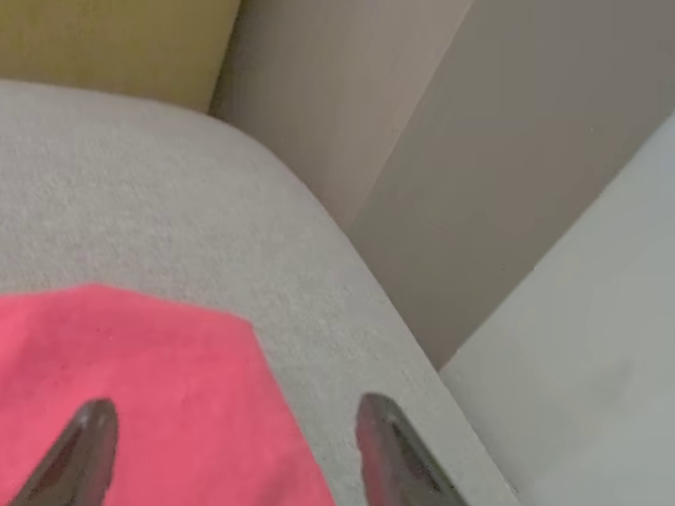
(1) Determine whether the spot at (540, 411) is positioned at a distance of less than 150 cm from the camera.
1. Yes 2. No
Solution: 1. Yes
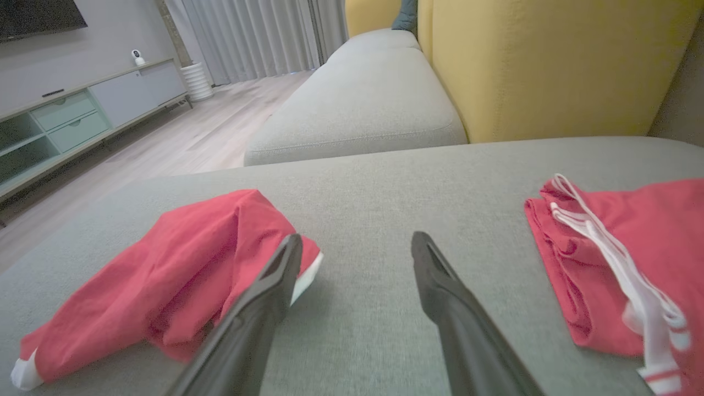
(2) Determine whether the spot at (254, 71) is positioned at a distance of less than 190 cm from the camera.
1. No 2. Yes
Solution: 1. No
